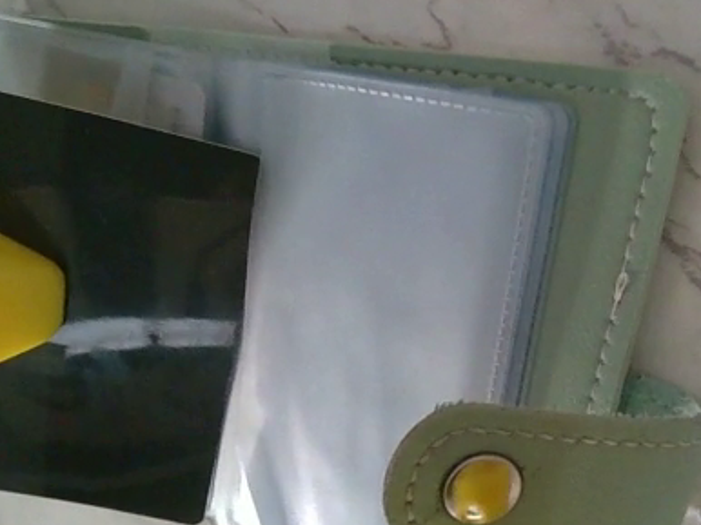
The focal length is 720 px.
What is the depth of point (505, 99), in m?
0.105
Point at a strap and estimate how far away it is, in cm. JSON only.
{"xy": [556, 484], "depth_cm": 9.1}
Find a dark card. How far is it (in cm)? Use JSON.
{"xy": [148, 326], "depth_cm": 13.8}
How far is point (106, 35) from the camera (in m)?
0.139
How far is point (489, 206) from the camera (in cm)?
11.0
